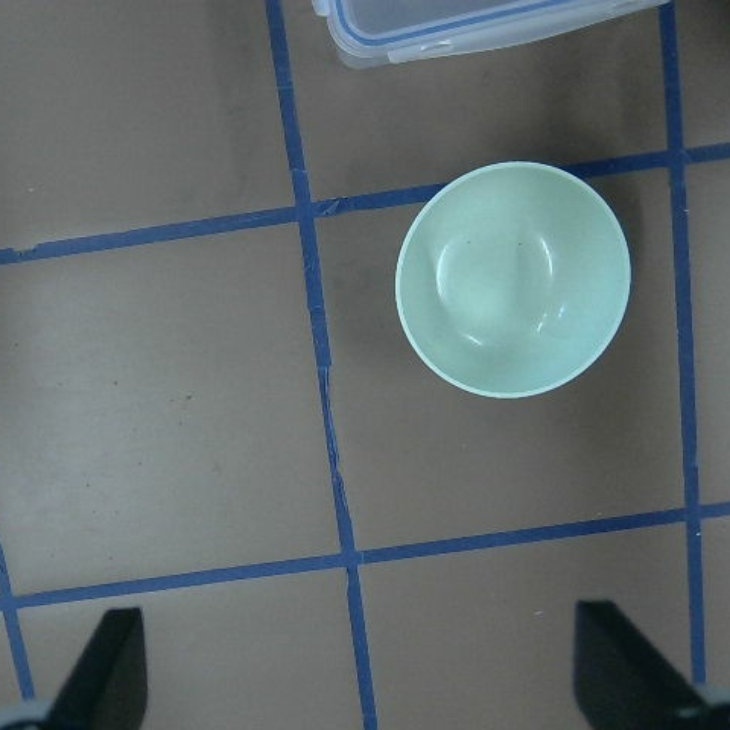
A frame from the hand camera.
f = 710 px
(1) Tell me which way, left or right, the TCP should go for the green bowl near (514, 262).
Solution: right
(2) What's the vertical misalignment between the gripper heading and the green bowl, seen in the wrist cam?
Solution: up by 9.1 cm
(3) How much more forward travel do the fingers need to be level with the green bowl?
Solution: 30.8 cm
